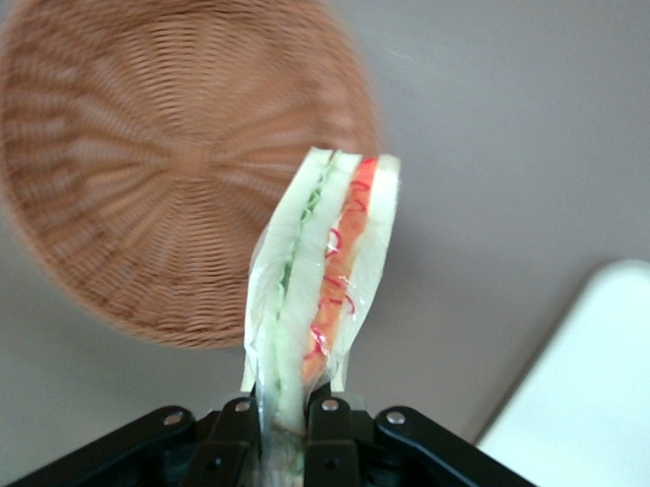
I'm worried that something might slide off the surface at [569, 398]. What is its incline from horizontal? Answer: around 0°
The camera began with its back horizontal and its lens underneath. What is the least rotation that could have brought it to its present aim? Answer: around 14°
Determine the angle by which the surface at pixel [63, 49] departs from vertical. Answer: around 34°
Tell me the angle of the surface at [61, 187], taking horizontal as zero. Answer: around 50°
